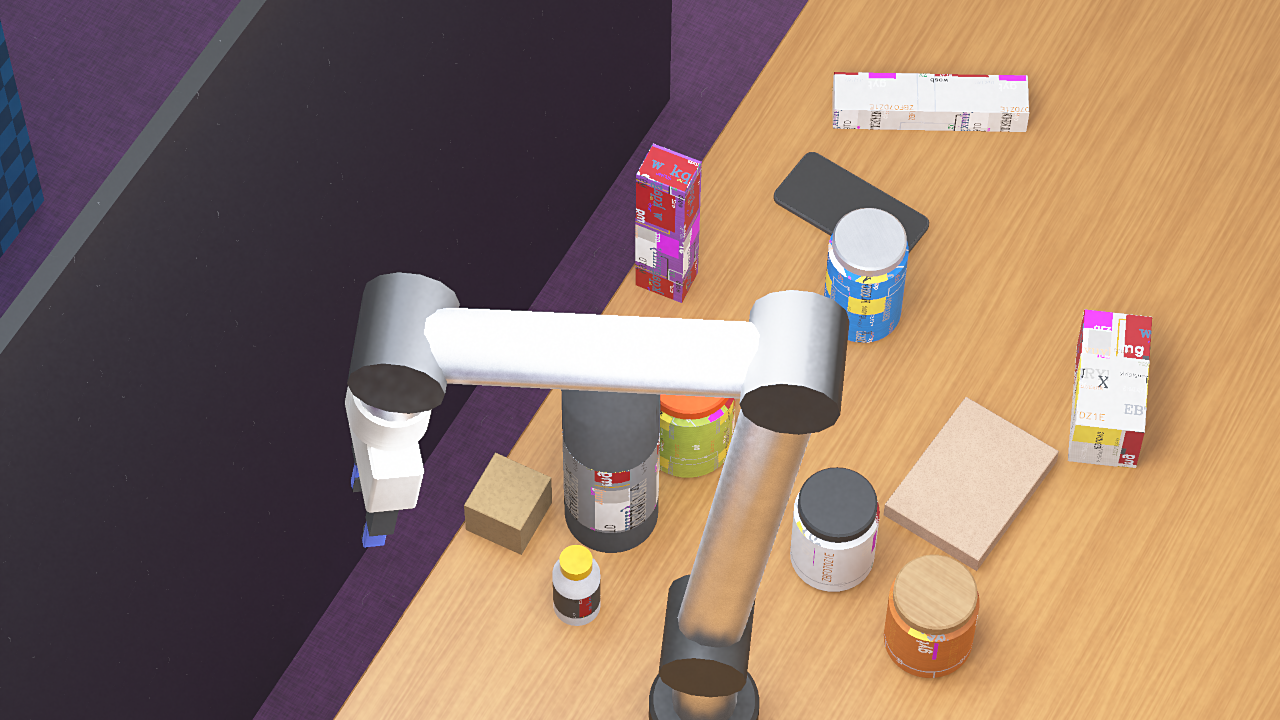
- Tell me the distance from the camera to the jar seen at (834, 529). Give it in metres.
- Roughly 3.37 m.
- Tell me the distance from the camera to the box seen at (971, 483). Give it in metres.
- Roughly 3.50 m.
- Tell me the distance from the camera to the phone seen at (838, 196). Give it in metres.
- Roughly 3.67 m.
- Tell me the distance from the camera to the spot at pixel (651, 600). Give it in metres.
- Roughly 3.46 m.
- Tell me the distance from the camera to the bottle seen at (576, 586). Give it in metres.
- Roughly 3.38 m.
- Tell me the distance from the camera to the spot at pixel (191, 712). Give it in metres.
- Roughly 4.10 m.
